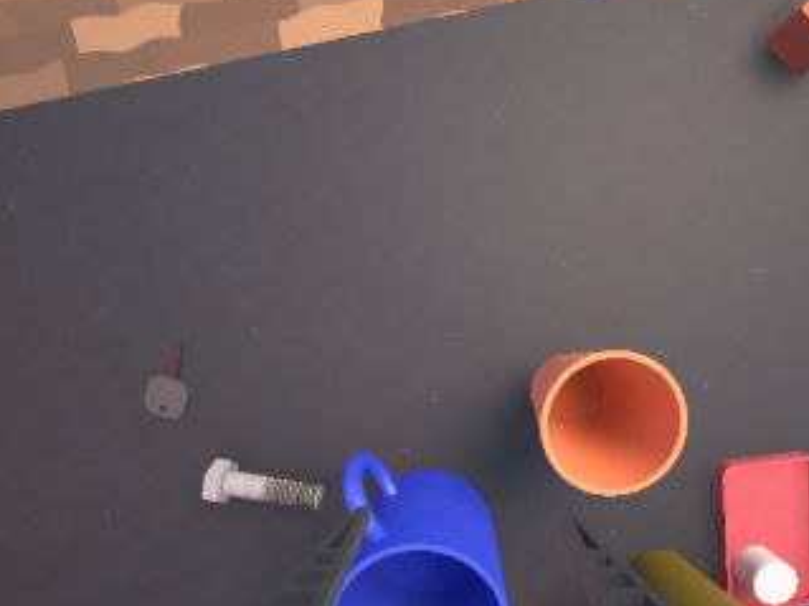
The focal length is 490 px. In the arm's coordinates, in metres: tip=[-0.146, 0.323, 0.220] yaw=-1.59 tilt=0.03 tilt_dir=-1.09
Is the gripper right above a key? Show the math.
Key: pixel (168, 389)
Spot straight below the gripper: (457, 413)
Offset right in the picture ≈ -0.185 m
Offset up in the picture ≈ 0.016 m
Picture right, in the arm's axes = (cos(yaw), sin(yaw)) = (cos(-1.59), sin(-1.59)) = (-0.019, -1.000)
Picture up, in the arm's axes = (-sin(yaw), cos(yaw)) = (1.000, -0.019)
Move = offset right * picture right + offset up * picture up = -0.185 * (-0.019, -1.000) + 0.016 * (1.000, -0.019) = (0.020, 0.185) m
Target = tip + move = (-0.146, 0.323) + (0.020, 0.185) = (-0.126, 0.508) m
Length of the move = sqrt(0.020^2 + 0.185^2) = 0.186 m
Lined up (within 0.02 m)? 0.186 >= 0.02, so no
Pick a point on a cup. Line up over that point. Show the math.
Cup: pixel (609, 419)
Spot straight below the gripper: (457, 413)
Offset right in the picture ≈ 0.094 m
Offset up in the picture ≈ 0.002 m
Picture right, in the arm's axes = (cos(yaw), sin(yaw)) = (cos(-1.59), sin(-1.59)) = (-0.019, -1.000)
Picture up, in the arm's axes = (-sin(yaw), cos(yaw)) = (1.000, -0.019)
Move = offset right * picture right + offset up * picture up = 0.094 * (-0.019, -1.000) + 0.002 * (1.000, -0.019) = (0.000, -0.094) m
Target = tip + move = (-0.146, 0.323) + (0.000, -0.094) = (-0.146, 0.229) m
Length of the move = sqrt(0.000^2 + (-0.094)^2) = 0.094 m
Lined up before the move (within 0.02 m)? 0.094 >= 0.02, so no
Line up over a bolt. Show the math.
Bolt: pixel (257, 488)
Spot straight below the gripper: (457, 413)
Offset right in the picture ≈ -0.125 m
Offset up in the picture ≈ -0.043 m
Picture right, in the arm's axes = (cos(yaw), sin(yaw)) = (cos(-1.59), sin(-1.59)) = (-0.019, -1.000)
Picture up, in the arm's axes = (-sin(yaw), cos(yaw)) = (1.000, -0.019)
Move = offset right * picture right + offset up * picture up = -0.125 * (-0.019, -1.000) + (-0.043) * (1.000, -0.019) = (-0.041, 0.126) m
Target = tip + move = (-0.146, 0.323) + (-0.041, 0.126) = (-0.187, 0.449) m
Length of the move = sqrt((-0.041)^2 + 0.126^2) = 0.133 m
Lined up before the move (within 0.02 m)? 0.133 >= 0.02, so no
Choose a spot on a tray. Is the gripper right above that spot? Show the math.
Tray: pixel (772, 521)
Spot straight below the gripper: (457, 413)
Offset right in the picture ≈ 0.216 m
Offset up in the picture ≈ -0.075 m
Picture right, in the arm's axes = (cos(yaw), sin(yaw)) = (cos(-1.59), sin(-1.59)) = (-0.019, -1.000)
Picture up, in the arm's axes = (-sin(yaw), cos(yaw)) = (1.000, -0.019)
Move = offset right * picture right + offset up * picture up = 0.216 * (-0.019, -1.000) + (-0.075) * (1.000, -0.019) = (-0.079, -0.215) m
Target = tip + move = (-0.146, 0.323) + (-0.079, -0.215) = (-0.225, 0.108) m
Length of the move = sqrt((-0.079)^2 + (-0.215)^2) = 0.229 m
Lined up (within 0.02 m)? 0.229 >= 0.02, so no
